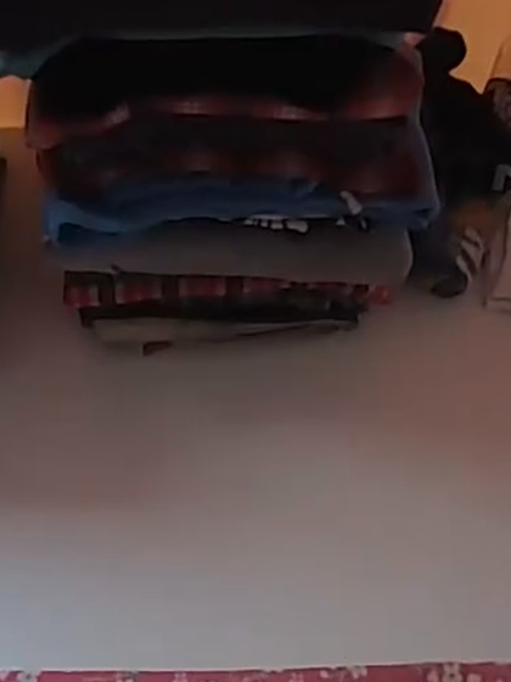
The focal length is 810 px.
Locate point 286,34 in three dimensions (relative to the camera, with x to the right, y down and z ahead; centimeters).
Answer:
(1.8, -18.3, 49.5)

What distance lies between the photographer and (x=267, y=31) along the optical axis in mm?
492

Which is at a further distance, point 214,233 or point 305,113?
point 214,233

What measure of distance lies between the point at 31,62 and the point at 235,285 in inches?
8.69

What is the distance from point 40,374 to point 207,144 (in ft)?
0.773

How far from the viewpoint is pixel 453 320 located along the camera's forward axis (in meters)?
0.683

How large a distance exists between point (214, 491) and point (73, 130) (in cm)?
31.1

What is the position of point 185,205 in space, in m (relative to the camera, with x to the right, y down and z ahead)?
(-0.047, -0.090, 0.543)

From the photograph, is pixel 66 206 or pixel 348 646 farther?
pixel 348 646

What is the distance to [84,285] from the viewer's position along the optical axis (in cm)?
60.3

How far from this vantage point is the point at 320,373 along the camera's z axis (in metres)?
0.664

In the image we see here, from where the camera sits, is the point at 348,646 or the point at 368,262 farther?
the point at 348,646

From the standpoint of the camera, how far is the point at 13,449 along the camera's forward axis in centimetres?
62.3

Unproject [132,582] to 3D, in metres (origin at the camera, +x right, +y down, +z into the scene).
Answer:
(-0.101, 0.196, 0.652)

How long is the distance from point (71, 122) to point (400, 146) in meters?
0.214

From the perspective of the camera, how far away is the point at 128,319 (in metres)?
0.617

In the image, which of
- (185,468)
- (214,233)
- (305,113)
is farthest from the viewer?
(185,468)

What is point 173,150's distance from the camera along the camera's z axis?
1.657 ft

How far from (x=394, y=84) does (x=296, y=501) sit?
1.102 ft

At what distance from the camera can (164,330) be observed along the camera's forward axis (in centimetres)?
62.4

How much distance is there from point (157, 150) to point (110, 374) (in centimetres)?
20.2

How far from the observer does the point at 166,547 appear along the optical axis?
0.656 m

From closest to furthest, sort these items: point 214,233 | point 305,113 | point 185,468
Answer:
point 305,113 → point 214,233 → point 185,468
